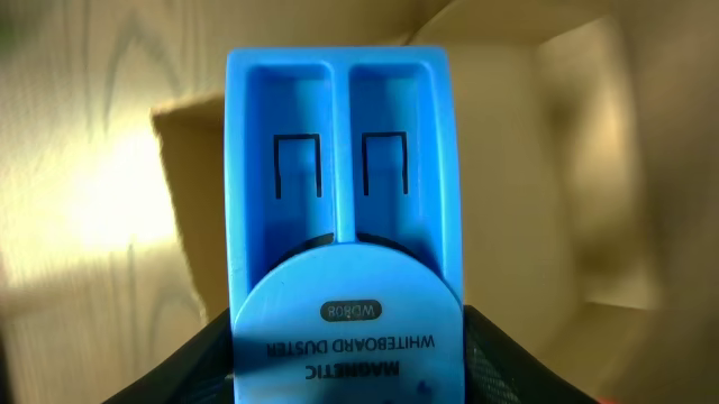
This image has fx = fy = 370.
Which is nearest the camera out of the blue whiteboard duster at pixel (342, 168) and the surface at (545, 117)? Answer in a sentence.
Pretty sure it's the blue whiteboard duster at pixel (342, 168).
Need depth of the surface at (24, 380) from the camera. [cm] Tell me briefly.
About 31.7 cm from the camera.
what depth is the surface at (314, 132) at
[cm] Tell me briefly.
Somewhere near 8.9 cm.
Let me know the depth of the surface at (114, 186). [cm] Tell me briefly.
Close to 29.5 cm.
